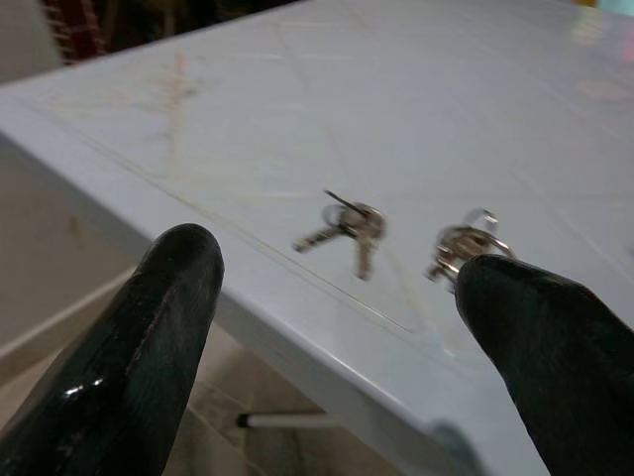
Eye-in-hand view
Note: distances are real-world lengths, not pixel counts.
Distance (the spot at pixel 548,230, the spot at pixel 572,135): 13.4 centimetres
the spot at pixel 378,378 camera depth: 15.5 centimetres
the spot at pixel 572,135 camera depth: 30.6 centimetres
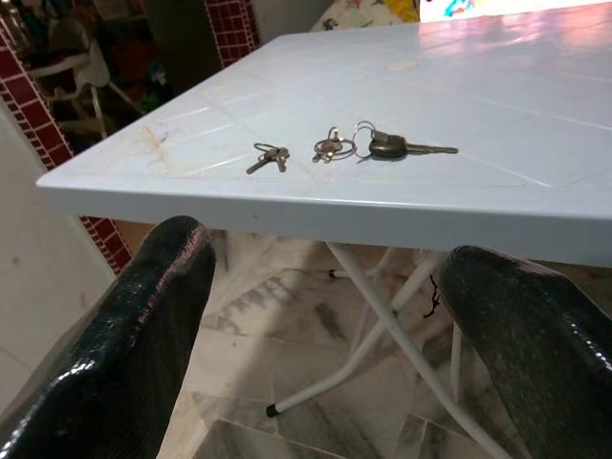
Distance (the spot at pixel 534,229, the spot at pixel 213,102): 51.0 centimetres
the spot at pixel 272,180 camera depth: 36.3 centimetres
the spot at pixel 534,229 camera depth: 26.3 centimetres
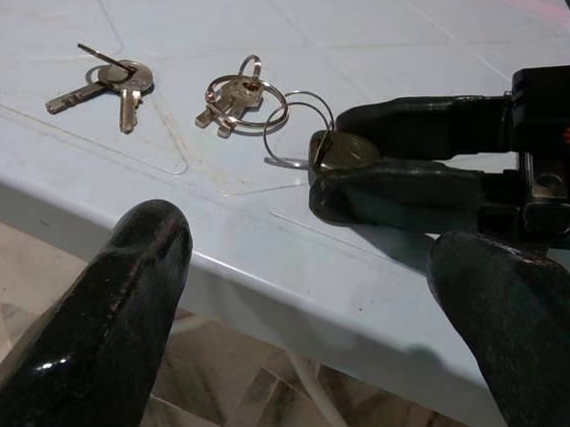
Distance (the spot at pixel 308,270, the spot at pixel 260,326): 3.1 centimetres
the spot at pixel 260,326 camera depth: 16.0 centimetres
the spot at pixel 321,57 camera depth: 24.9 centimetres
